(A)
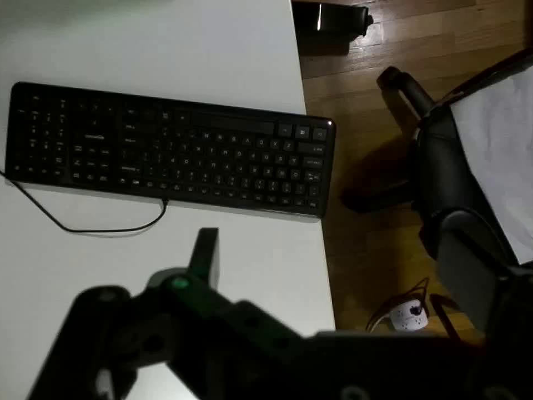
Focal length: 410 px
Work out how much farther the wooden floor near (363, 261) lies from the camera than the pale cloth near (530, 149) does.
~49.7 centimeters
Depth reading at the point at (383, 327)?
~129.5 centimeters
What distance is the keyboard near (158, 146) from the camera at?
~54.3 centimeters
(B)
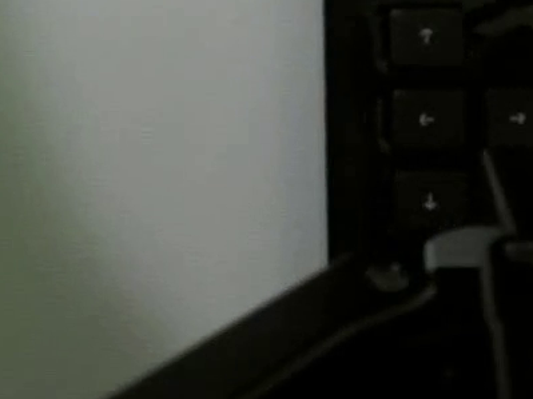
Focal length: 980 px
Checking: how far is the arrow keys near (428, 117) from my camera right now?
~22.2 centimeters
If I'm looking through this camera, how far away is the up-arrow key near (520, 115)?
~22.0 centimeters
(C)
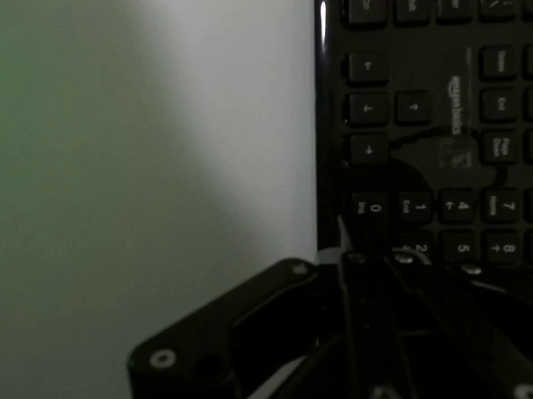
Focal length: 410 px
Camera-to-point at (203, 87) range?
~19.9 centimeters
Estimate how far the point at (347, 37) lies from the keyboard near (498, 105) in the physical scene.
~7.5 centimeters
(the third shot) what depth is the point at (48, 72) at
~20.1 centimeters
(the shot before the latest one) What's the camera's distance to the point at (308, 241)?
~23.7 centimeters
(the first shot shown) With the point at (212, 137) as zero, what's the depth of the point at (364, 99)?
~70.8 centimeters
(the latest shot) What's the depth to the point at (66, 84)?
~20.1 centimeters
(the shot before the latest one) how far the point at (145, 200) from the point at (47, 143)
~2.7 centimeters
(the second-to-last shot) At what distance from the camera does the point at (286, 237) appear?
~23.7 centimeters
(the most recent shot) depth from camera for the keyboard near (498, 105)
~18.0 centimeters
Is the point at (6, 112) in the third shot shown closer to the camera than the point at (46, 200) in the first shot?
yep
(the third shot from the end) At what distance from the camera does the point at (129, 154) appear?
~54.5 centimeters
